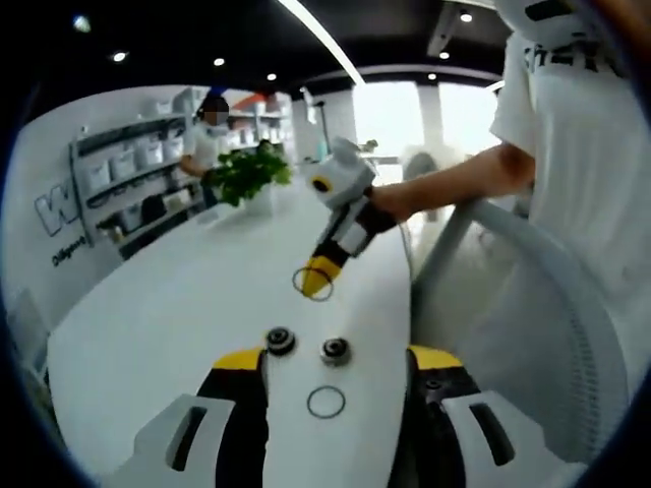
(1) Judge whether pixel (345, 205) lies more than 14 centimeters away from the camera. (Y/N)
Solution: Y
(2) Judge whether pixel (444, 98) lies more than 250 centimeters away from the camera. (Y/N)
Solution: Y
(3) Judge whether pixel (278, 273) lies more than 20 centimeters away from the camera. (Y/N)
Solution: Y
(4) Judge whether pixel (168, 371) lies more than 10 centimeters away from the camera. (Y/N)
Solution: Y
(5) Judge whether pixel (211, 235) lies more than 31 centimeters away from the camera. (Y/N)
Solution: Y
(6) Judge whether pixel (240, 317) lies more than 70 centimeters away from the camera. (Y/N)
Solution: N
